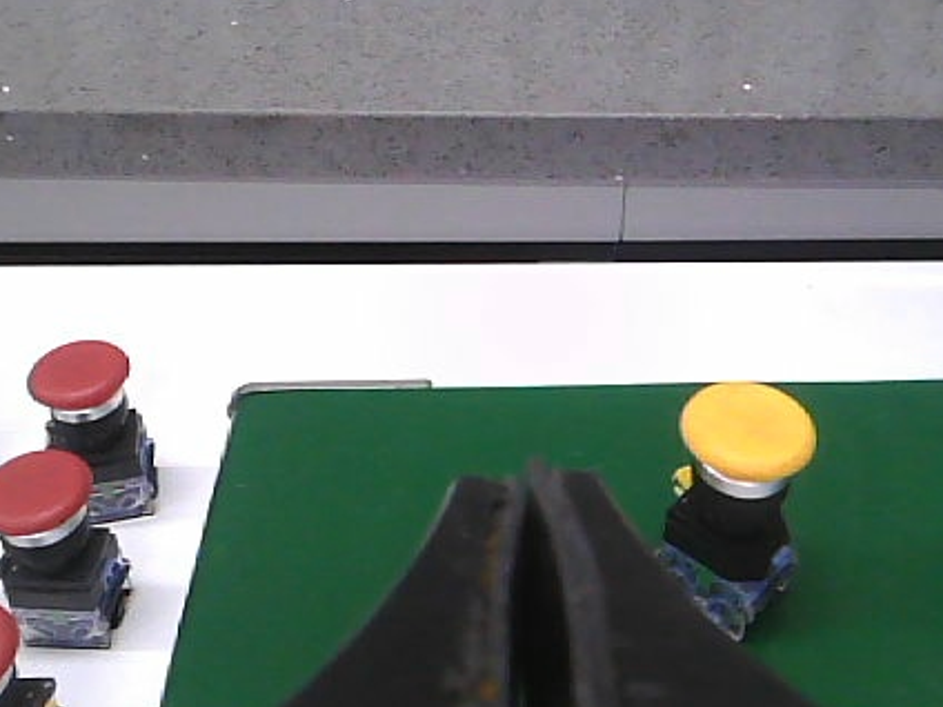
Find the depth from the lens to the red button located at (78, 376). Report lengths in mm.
Approximately 431 mm.
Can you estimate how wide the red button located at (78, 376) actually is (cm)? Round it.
Approximately 4 cm.
